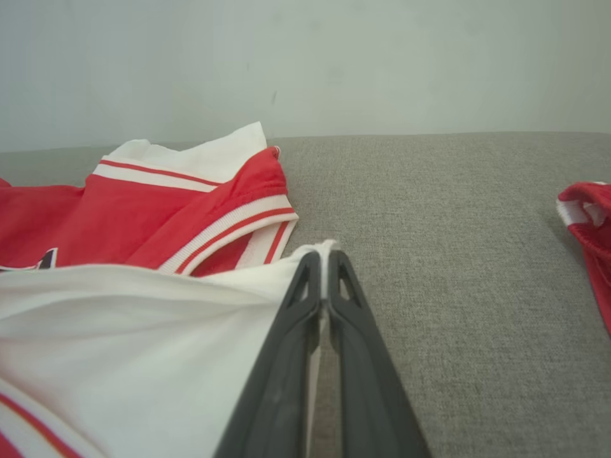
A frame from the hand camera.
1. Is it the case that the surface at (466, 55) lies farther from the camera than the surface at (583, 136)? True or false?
true
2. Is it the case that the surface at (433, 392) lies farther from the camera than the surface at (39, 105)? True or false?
false
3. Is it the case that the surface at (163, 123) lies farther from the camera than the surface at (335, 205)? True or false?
true
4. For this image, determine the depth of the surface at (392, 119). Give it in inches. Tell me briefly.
18.2 inches or so.
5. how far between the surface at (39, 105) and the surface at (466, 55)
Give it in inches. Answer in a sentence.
The distance is about 25.7 inches.
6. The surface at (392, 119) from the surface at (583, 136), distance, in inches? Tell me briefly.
About 9.4 inches apart.
